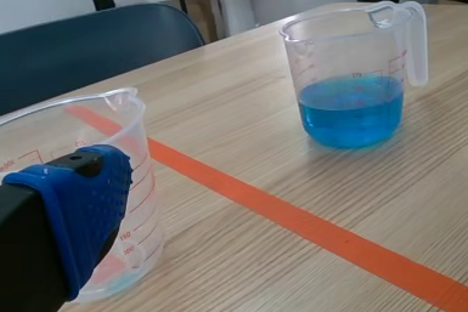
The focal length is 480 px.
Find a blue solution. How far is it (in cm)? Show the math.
Location: (348, 112)
Opposite edges: (300, 114), (402, 109)
Span in the image = √((402 − 300)² + (114 − 109)²) = 102 px
Real span ≈ 7.4 cm
Distance = focal length × real span ÷ span in the image = 480 × 7.4 ÷ 102 = 34.8 cm
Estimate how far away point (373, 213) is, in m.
0.28
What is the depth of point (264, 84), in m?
0.52
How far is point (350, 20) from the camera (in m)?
0.38
